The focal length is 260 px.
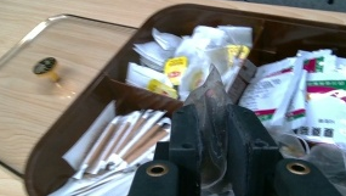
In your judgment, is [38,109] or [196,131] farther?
[38,109]

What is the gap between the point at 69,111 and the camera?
0.246 meters

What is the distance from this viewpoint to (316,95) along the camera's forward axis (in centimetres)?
21.8

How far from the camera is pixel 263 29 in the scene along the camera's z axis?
0.919 feet

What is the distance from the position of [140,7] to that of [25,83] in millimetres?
211

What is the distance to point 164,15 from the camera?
31.6cm

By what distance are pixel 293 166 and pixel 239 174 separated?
17mm

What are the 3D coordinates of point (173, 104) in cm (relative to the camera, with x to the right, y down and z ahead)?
(0.1, 0.6, 24.4)

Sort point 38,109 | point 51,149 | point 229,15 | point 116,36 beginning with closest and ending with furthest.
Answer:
1. point 51,149
2. point 229,15
3. point 38,109
4. point 116,36

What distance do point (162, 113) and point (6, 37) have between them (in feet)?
1.266

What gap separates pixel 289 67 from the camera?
9.46 inches

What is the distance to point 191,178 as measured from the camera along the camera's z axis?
0.075 m

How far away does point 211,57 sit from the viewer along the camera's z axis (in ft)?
0.871

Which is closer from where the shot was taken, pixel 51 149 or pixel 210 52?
pixel 51 149

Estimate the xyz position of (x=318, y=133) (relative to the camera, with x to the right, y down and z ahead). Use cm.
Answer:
(11.8, 2.8, 20.5)

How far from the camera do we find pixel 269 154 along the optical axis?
0.072 m

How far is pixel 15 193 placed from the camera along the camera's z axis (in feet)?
0.914

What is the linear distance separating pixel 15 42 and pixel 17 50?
0.029m

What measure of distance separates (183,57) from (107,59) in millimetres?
149

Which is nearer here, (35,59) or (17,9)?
(35,59)

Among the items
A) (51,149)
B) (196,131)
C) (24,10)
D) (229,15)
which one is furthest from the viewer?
(24,10)

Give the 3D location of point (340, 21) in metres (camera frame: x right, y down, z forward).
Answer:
(0.220, -0.100, 0.335)
